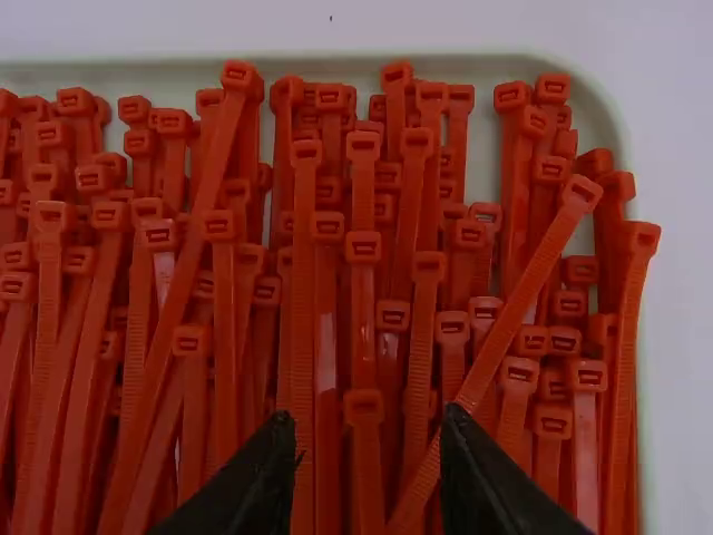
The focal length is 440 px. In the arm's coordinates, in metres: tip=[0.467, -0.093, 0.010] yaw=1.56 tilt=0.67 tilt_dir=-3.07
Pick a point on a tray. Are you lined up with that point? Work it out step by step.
Tray: pixel (535, 68)
Going straight down, the gripper lands at: (371, 422)
Gap right in the image: about 0.051 m
Gap up in the image: about 0.102 m
Image right, in the arm's axes = (cos(yaw), sin(yaw)) = (cos(1.56), sin(1.56)) = (0.011, 1.000)
Image up, in the arm's axes = (-sin(yaw), cos(yaw)) = (-1.000, 0.011)
Move = gap right * image right + gap up * image up = 0.051 * (0.011, 1.000) + 0.102 * (-1.000, 0.011) = (-0.101, 0.052) m
Goal = tip + move = (0.467, -0.093) + (-0.101, 0.052) = (0.366, -0.041) m
Length of the move = sqrt((-0.101)^2 + 0.052^2) = 0.114 m
Lined up (within 0.02 m)? 0.114 >= 0.02, so no
